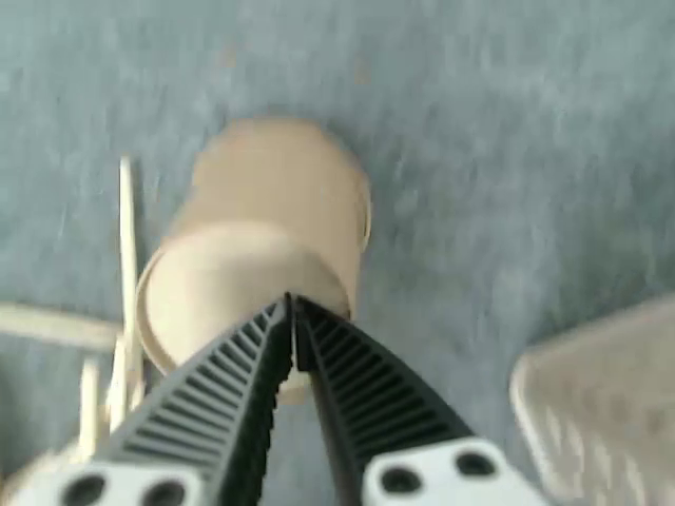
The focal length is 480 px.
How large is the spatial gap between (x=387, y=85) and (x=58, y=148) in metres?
0.126

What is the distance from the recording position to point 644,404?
178mm

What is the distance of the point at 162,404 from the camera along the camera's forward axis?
9.0 centimetres

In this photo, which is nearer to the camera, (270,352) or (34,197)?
(270,352)

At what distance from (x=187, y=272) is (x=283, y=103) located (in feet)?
0.264

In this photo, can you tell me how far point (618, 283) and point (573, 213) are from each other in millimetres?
33

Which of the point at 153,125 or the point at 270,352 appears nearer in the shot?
the point at 270,352

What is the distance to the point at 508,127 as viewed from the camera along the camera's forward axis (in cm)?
17.4

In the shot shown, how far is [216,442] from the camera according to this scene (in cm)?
8.1

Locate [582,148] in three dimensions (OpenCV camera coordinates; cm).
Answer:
(9.3, -3.7, 17.7)

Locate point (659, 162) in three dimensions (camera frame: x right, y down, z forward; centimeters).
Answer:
(12.1, -3.1, 17.5)

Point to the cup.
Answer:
(275, 201)

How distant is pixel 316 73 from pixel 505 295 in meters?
0.109

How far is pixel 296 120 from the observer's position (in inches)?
7.10

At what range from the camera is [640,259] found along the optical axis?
0.599ft

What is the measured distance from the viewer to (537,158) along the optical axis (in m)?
0.176

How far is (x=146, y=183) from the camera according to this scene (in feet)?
0.602
